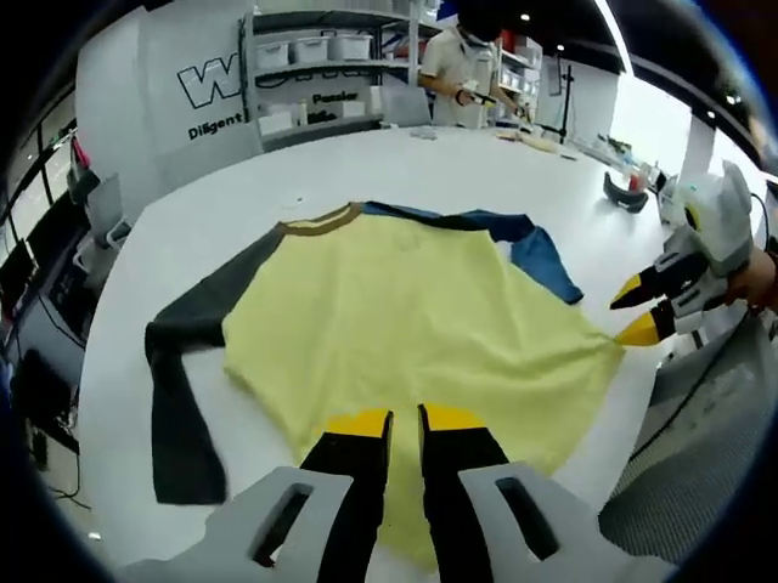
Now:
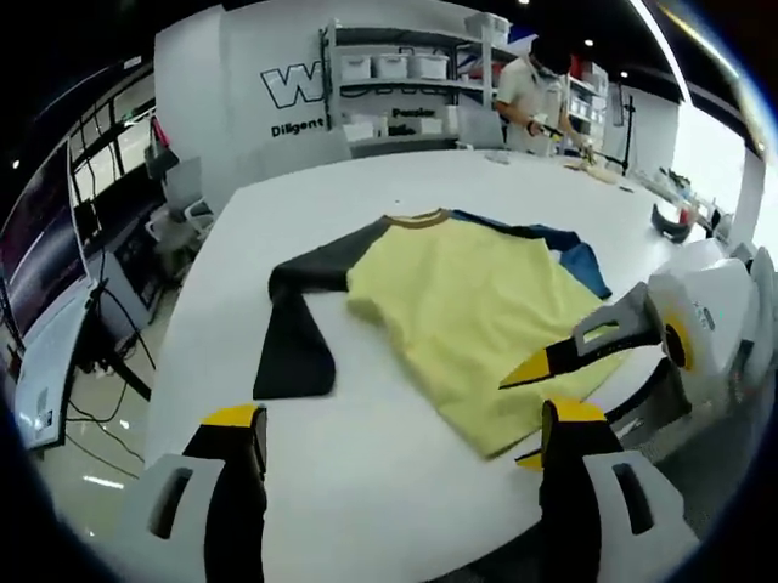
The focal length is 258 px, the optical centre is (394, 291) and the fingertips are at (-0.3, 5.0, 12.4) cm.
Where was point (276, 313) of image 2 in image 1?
[155, 390]
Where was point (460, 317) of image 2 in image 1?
[373, 373]
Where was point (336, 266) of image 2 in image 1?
[217, 309]
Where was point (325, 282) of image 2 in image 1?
[201, 337]
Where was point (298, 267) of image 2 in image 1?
[174, 316]
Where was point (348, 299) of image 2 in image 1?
[224, 364]
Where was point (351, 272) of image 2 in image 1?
[228, 320]
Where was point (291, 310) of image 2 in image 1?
[165, 386]
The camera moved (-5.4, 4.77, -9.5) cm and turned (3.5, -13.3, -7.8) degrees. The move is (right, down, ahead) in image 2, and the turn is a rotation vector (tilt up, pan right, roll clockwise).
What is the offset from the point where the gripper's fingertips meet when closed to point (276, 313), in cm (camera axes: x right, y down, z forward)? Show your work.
Match in image 1: (155, 390)
Lens distortion: too large to triangulate
Estimated depth ≈ 29.6 cm
Right of the camera ≈ -14.7 cm
Down from the camera ≈ 2.8 cm
Offset = (right, down, depth) − fingertips = (-14.7, 2.8, 29.6) − (-0.3, 5.0, 12.4) = (-14.4, -2.2, 17.2) cm
Between the fingers? no
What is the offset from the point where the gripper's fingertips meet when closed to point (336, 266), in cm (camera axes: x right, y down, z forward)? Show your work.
Match in image 1: (217, 309)
Lens distortion: too large to triangulate
Estimated depth ≈ 36.4 cm
Right of the camera ≈ -8.5 cm
Down from the camera ≈ -3.6 cm
Offset = (right, down, depth) − fingertips = (-8.5, -3.6, 36.4) − (-0.3, 5.0, 12.4) = (-8.2, -8.6, 24.0) cm
Between the fingers? no
